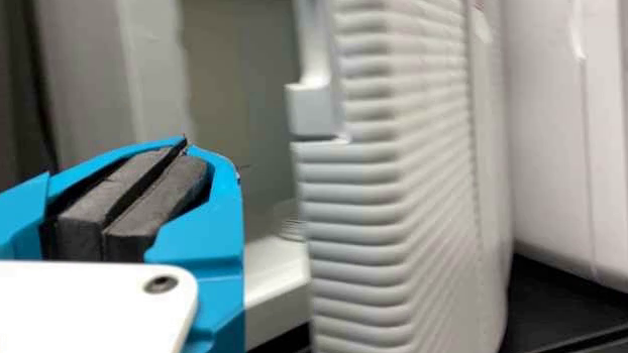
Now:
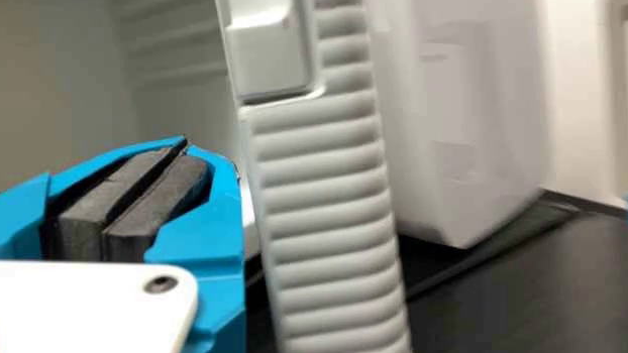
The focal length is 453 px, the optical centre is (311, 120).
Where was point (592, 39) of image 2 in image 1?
out of view
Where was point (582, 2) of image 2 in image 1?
out of view
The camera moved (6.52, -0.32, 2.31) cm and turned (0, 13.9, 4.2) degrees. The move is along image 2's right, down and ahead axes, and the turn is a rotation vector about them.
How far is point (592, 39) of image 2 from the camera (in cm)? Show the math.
Same point in image 1: out of view, so can't triangulate
Depth by eye ≈ 52.3 cm
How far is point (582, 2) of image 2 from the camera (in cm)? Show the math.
Same point in image 1: out of view, so can't triangulate
Depth by eye ≈ 52.3 cm
